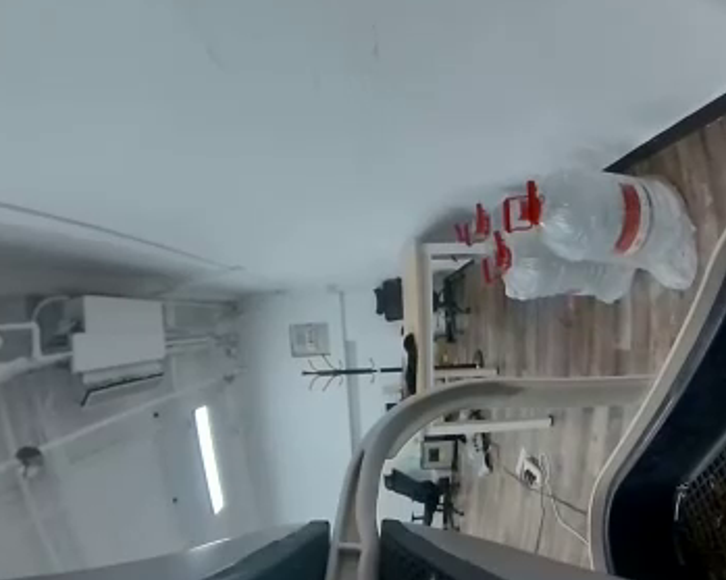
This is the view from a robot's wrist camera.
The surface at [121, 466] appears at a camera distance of 7 ft.
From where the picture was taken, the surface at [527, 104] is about 2 ft away.
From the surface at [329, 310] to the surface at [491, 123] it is 11 ft.
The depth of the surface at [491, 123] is 3 ft.
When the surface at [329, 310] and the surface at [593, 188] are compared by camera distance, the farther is the surface at [329, 310].
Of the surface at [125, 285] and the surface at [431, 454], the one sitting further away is the surface at [431, 454].
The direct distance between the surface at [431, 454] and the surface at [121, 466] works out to 11 ft.
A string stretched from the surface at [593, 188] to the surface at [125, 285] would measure 10 ft.
